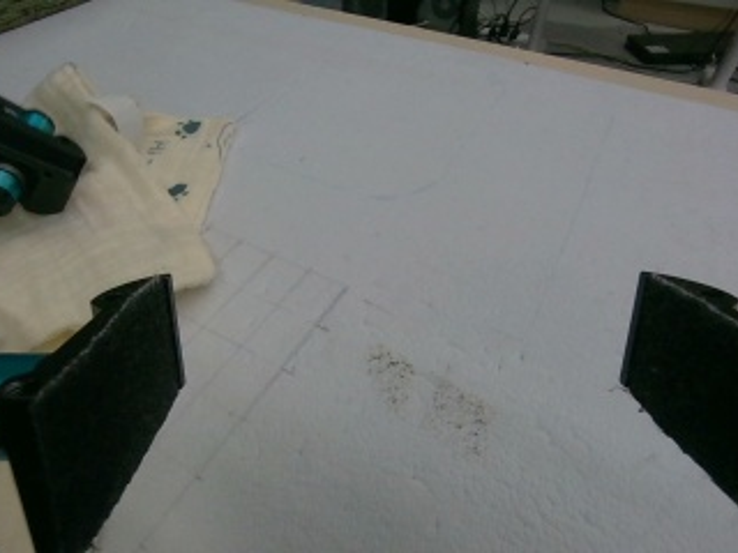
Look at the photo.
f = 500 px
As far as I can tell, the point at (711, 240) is twenty-four centimetres from the camera.
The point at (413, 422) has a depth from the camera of seventeen centimetres.
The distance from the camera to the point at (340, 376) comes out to nineteen centimetres.
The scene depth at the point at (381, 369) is nineteen centimetres.
